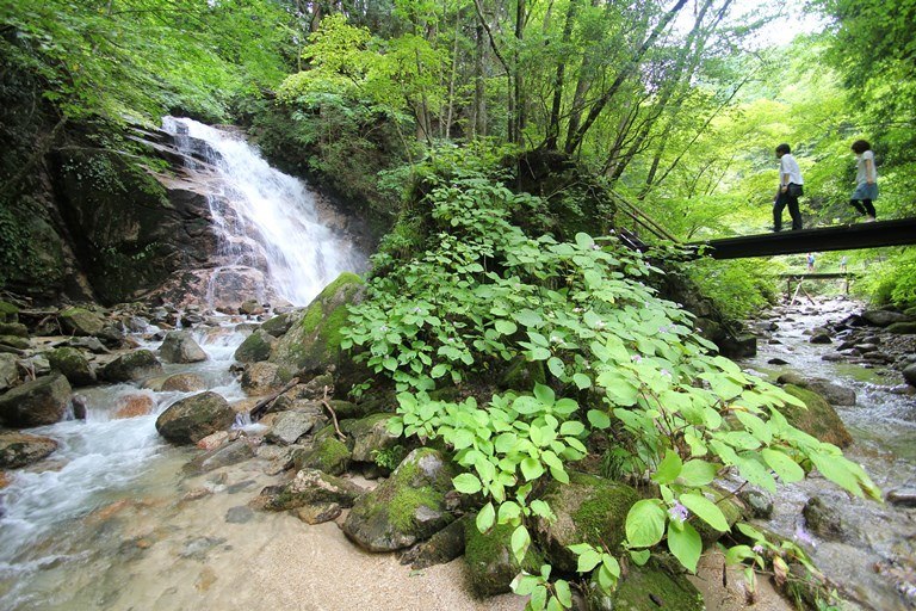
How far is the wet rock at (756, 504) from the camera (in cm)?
288.7
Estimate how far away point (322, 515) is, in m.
2.727
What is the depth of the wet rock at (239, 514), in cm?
284.0
